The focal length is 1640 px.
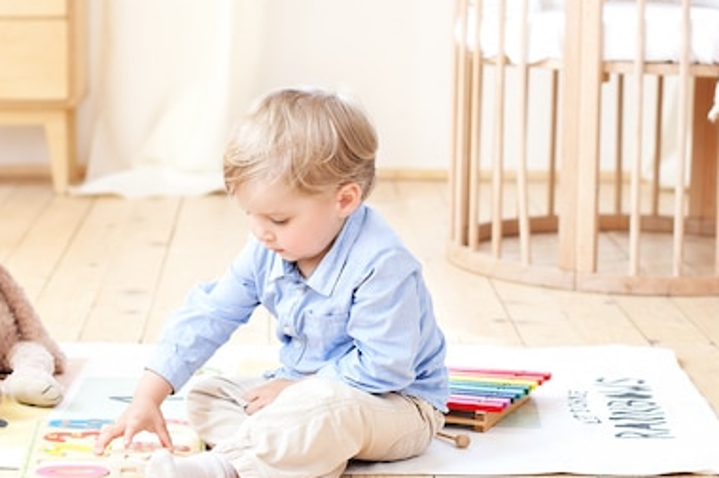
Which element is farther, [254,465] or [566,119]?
[566,119]

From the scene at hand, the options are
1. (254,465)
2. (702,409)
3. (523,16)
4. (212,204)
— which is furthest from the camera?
(212,204)

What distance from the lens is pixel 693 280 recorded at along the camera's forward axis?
277 centimetres

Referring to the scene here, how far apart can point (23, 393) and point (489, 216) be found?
1744 mm

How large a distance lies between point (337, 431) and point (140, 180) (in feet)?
7.01

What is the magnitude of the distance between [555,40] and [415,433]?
44.5 inches

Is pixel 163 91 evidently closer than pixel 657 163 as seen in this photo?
No

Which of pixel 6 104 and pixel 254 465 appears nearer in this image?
pixel 254 465

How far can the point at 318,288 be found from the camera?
1818mm

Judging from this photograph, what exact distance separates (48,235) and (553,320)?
1.13 meters

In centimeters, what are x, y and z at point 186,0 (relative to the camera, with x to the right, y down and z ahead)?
(-41, -57, 386)

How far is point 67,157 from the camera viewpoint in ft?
12.2

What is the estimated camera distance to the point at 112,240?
3.18 metres

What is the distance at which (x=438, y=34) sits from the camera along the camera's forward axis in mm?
3969

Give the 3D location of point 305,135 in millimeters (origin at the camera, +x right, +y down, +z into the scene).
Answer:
(-57, -110, 1732)

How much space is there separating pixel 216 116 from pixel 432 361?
202cm

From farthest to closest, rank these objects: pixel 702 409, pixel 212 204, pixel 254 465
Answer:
pixel 212 204, pixel 702 409, pixel 254 465

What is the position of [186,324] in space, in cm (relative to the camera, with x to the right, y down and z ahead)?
(-20, 10, 186)

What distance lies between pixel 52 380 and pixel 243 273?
33 cm

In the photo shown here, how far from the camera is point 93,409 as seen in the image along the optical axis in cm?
202

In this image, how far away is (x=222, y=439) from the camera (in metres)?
1.86

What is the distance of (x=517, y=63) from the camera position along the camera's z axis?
9.22 ft

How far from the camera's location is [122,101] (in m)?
3.90
